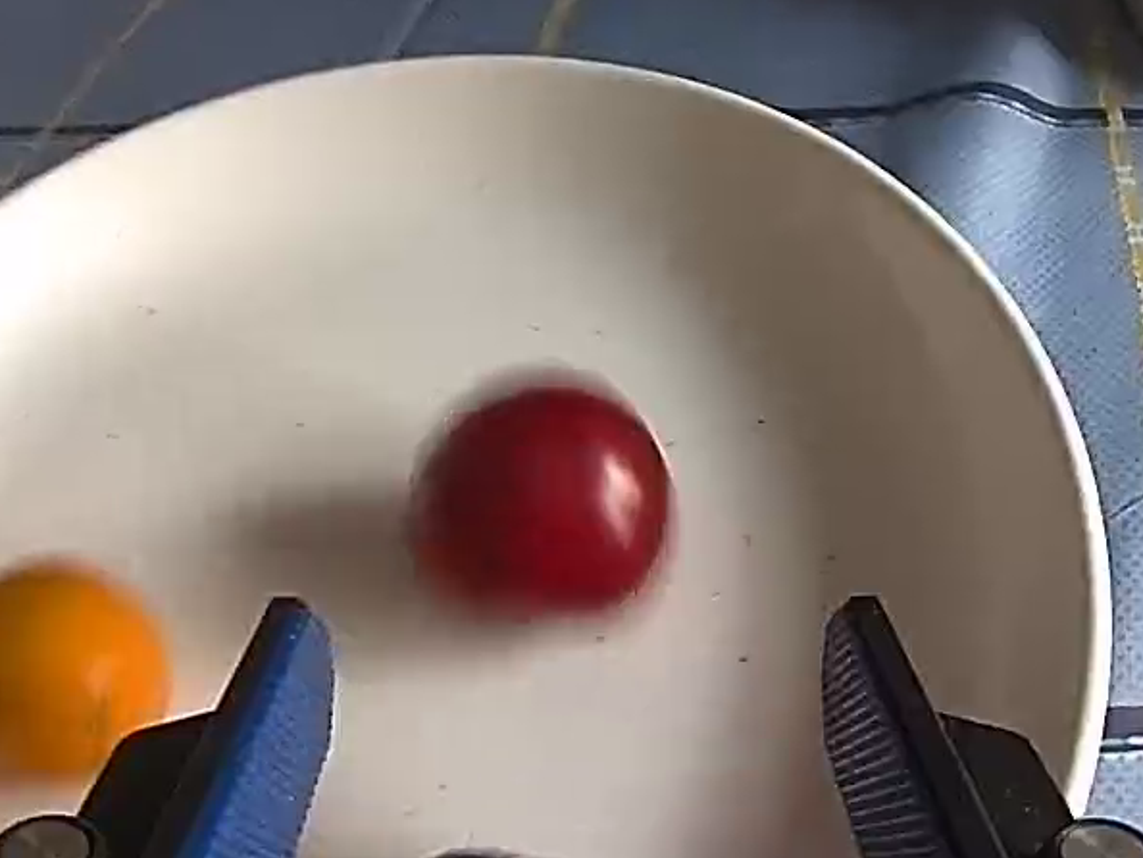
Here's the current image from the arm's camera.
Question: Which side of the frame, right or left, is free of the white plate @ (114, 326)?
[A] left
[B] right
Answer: [B] right

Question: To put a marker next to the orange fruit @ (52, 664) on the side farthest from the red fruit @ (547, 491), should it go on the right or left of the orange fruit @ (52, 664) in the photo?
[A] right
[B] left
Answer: [B] left

